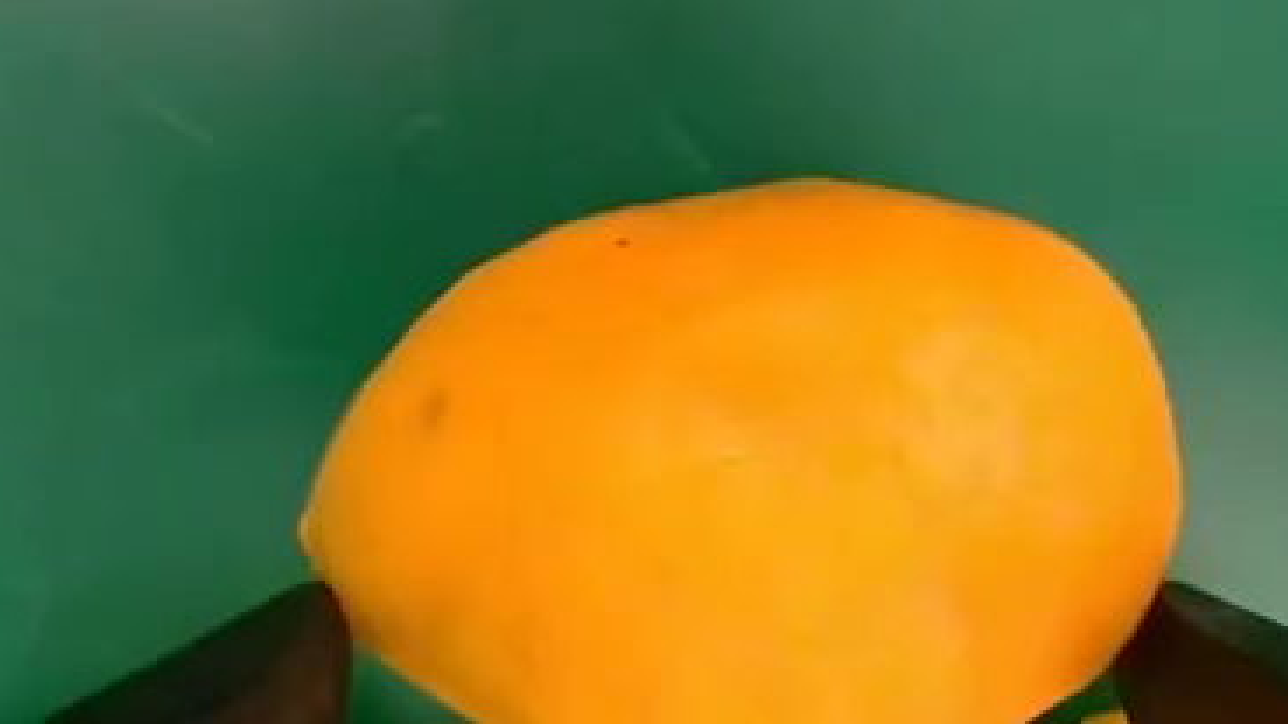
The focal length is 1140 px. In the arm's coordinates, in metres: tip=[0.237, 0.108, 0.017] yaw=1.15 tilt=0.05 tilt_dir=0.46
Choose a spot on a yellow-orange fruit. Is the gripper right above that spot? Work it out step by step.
Yellow-orange fruit: pixel (747, 494)
Where the gripper would land: (763, 647)
Error right in the image ≈ -0.004 m
Error up in the image ≈ 0.023 m
Image right, in the arm's axes = (cos(yaw), sin(yaw)) = (cos(1.15), sin(1.15)) = (0.408, 0.913)
Image up, in the arm's axes = (-sin(yaw), cos(yaw)) = (-0.913, 0.408)
Move = error right · image right + error up · image up = -0.004 · (0.408, 0.913) + 0.023 · (-0.913, 0.408) = (-0.023, 0.006) m
New position = tip + move = (0.237, 0.108) + (-0.023, 0.006) = (0.214, 0.114) m
Length of the move = √((-0.023)² + 0.006²) = 0.024 m
Lined up (within 0.02 m)? 0.024 ≥ 0.02, so no
